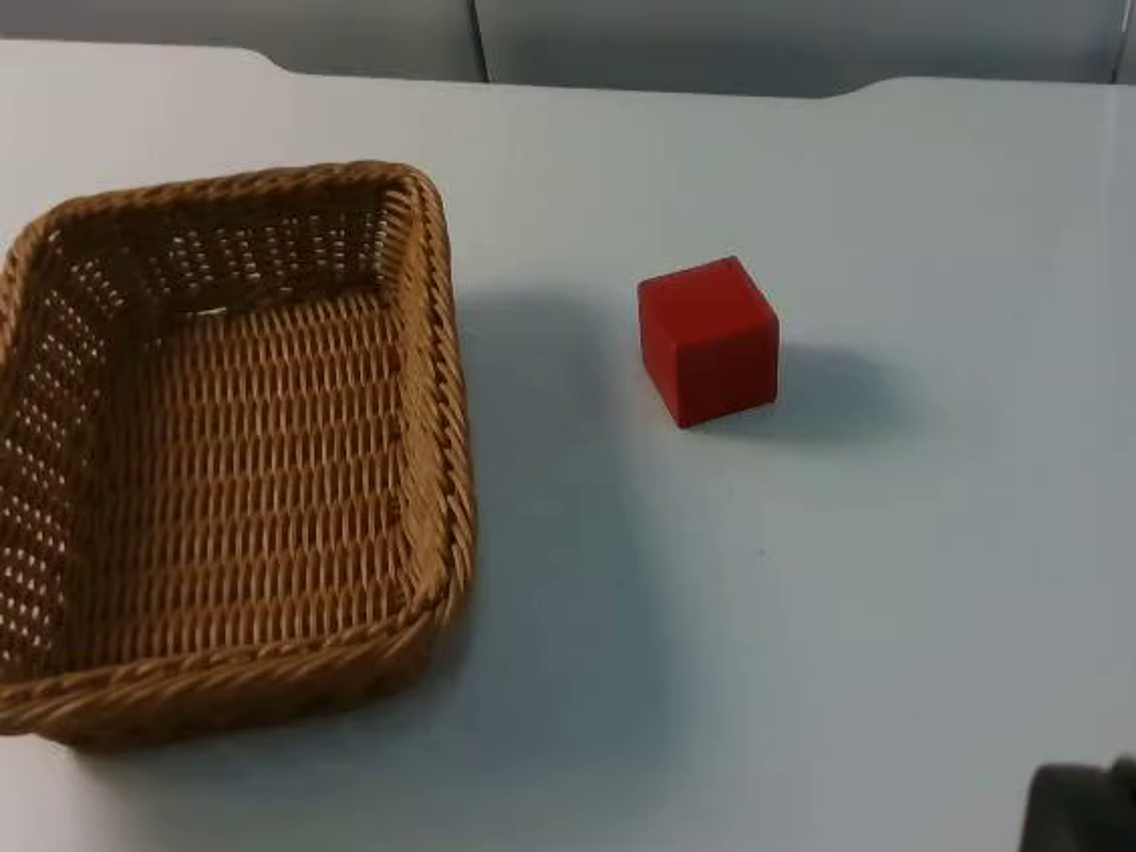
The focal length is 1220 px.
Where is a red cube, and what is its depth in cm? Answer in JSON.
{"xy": [710, 327], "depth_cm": 52.8}
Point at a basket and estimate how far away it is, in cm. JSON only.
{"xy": [238, 504], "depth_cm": 52.5}
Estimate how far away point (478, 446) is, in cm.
55.9
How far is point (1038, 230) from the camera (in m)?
0.640
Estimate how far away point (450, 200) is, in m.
0.693
